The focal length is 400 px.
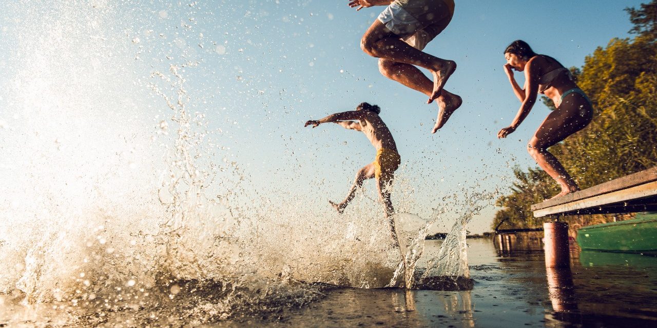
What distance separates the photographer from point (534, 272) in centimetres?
485

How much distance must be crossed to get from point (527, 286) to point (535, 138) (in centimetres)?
177

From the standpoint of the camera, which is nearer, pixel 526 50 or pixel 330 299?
pixel 330 299

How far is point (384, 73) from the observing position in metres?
4.11

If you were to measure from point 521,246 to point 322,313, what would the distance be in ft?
53.0

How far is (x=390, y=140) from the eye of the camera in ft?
20.7

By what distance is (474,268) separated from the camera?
5898mm

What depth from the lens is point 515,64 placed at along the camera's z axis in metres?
4.84

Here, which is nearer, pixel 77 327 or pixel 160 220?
pixel 77 327

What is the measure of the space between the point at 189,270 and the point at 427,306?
2.34m

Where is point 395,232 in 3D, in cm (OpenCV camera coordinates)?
(85, 88, 509)

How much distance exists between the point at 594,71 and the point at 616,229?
402 inches

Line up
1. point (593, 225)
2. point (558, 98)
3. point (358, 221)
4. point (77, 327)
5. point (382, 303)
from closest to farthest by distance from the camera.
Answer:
point (77, 327) < point (382, 303) < point (558, 98) < point (358, 221) < point (593, 225)

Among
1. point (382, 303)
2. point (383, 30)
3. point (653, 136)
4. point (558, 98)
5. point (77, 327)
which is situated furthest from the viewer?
point (653, 136)

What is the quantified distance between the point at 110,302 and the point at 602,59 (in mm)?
18970

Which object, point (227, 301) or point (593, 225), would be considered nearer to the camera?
point (227, 301)

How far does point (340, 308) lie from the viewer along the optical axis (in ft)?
8.68

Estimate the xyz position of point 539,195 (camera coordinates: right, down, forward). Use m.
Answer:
(10.88, 1.60, 20.62)

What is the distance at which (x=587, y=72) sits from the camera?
16.8 meters

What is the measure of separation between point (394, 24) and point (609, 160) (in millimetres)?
12785

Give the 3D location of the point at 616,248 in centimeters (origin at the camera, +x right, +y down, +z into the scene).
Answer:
(677, 200, 938)

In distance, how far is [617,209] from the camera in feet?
22.2

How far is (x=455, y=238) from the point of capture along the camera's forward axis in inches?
175
